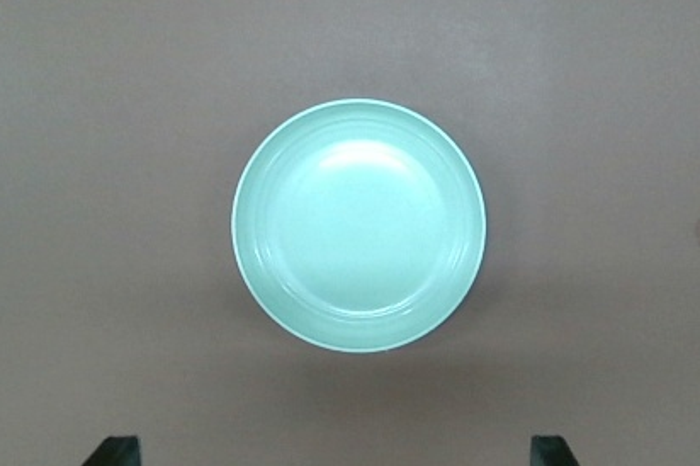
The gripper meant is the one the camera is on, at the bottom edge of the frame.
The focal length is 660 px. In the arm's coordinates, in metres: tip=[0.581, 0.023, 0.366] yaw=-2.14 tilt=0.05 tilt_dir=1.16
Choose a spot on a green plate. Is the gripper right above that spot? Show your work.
Green plate: pixel (359, 225)
Going straight down, the gripper lands at: (391, 234)
Error right in the image ≈ -0.025 m
Error up in the image ≈ 0.008 m
Image right, in the arm's axes = (cos(yaw), sin(yaw)) = (cos(-2.14), sin(-2.14)) = (-0.539, -0.842)
Image up, in the arm's axes = (-sin(yaw), cos(yaw)) = (0.842, -0.539)
Move = error right × image right + error up × image up = -0.025 × (-0.539, -0.842) + 0.008 × (0.842, -0.539) = (0.020, 0.017) m
Goal = tip + move = (0.581, 0.023) + (0.020, 0.017) = (0.601, 0.040) m
Distance to move = √(0.020² + 0.017²) = 0.026 m
Lined up (within 0.02 m)? 0.026 ≥ 0.02, so no
